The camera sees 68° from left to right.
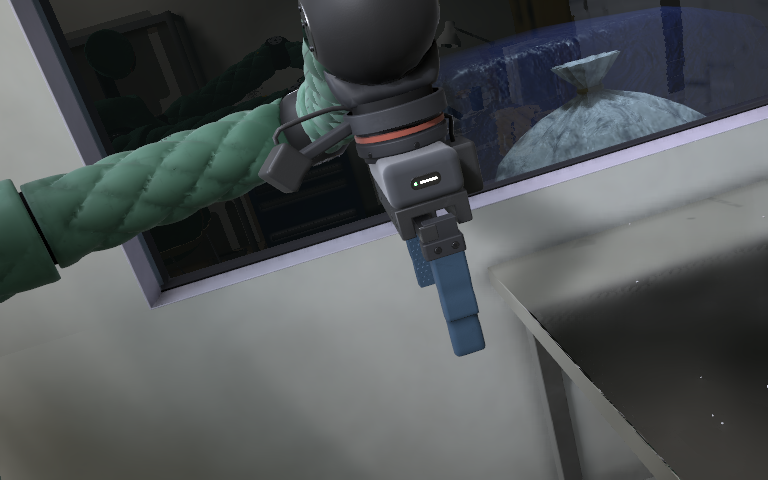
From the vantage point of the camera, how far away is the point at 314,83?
1.519 feet

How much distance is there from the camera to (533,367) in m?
1.156

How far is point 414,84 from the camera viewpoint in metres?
0.365

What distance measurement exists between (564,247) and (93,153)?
0.856 m

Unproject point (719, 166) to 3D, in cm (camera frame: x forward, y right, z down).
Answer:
(107.9, 64.1, -14.0)

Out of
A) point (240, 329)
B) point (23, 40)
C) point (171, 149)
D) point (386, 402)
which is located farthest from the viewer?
point (386, 402)

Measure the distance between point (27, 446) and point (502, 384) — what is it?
3.016 ft

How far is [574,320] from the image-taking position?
0.819 metres

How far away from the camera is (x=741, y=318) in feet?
2.356

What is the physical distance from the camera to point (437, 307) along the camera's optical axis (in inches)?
42.78

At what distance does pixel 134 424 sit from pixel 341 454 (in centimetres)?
40.5

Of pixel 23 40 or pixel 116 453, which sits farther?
pixel 116 453

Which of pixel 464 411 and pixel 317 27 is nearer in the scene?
pixel 317 27

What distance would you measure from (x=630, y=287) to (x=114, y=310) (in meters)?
0.867

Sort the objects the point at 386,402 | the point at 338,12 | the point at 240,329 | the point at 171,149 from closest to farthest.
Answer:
1. the point at 338,12
2. the point at 171,149
3. the point at 240,329
4. the point at 386,402

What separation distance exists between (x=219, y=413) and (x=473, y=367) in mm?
506

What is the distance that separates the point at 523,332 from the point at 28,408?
942 millimetres

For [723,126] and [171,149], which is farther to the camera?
[723,126]

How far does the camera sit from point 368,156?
37.0 cm

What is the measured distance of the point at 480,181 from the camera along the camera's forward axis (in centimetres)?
38.7

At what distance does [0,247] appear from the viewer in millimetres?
629

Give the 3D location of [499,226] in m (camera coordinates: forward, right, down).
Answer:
(1.055, 0.215, -0.025)

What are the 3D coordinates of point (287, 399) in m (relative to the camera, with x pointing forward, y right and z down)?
(1.101, -0.188, 0.311)
